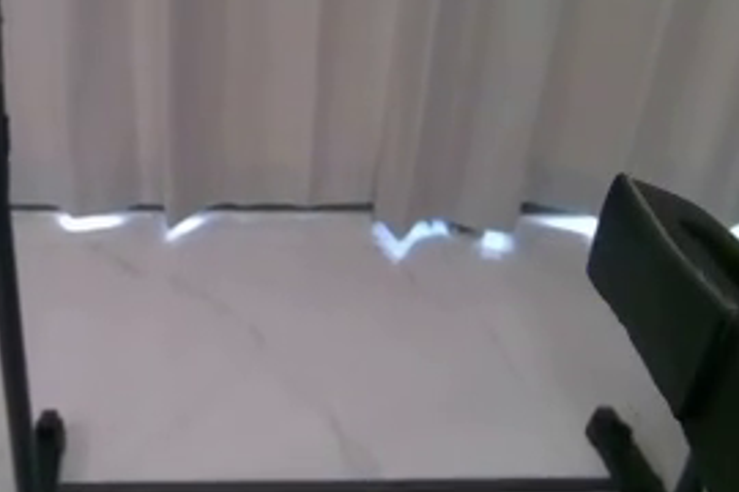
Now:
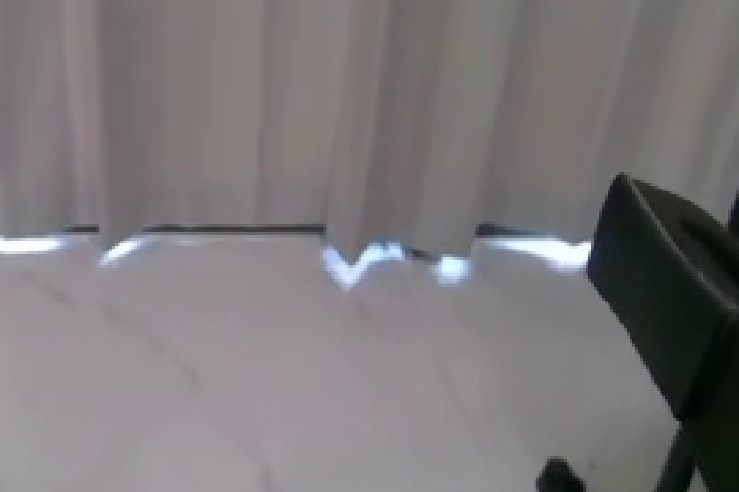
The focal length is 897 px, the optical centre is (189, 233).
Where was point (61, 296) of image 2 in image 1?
[131, 268]
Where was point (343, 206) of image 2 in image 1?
[392, 185]
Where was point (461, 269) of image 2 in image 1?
[504, 243]
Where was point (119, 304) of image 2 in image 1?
[185, 274]
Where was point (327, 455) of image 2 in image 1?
[389, 405]
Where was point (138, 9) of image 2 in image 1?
out of view
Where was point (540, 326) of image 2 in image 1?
[580, 294]
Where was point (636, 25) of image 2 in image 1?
[669, 12]
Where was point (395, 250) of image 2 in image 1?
[440, 226]
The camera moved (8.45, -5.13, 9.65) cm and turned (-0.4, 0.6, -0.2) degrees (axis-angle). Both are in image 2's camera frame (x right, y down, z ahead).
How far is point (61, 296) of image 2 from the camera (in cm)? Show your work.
Match in image 1: (131, 268)
Lens distortion: small
Without the rotation = (131, 268) rotated by (0.4, -0.6, 0.2) degrees = (121, 262)
Shift in x = 121 - 61 = 60 px
Pixels from centre = 121 - 189 = -68 px
Depth = (focal length * move right - pixels from centre * move ahead) / shift = (897 * 8.45 - (-68) * 9.65) / 60 = (7579.65 - (-656.2)) / 60 = 8235.85 / 60 = 137.3 cm
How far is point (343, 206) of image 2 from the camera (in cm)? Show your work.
Match in image 1: (392, 185)
Lens distortion: small
Without the rotation = (392, 185) rotated by (0.4, -0.6, 0.2) degrees = (382, 180)
Shift in x = 382 - 343 = 39 px
Pixels from centre = 382 - 189 = 193 px
Depth = (focal length * move right - pixels from centre * move ahead) / shift = (897 * 8.45 - 193 * 9.65) / 39 = (7579.65 - 1862.45) / 39 = 5717.2 / 39 = 146.6 cm
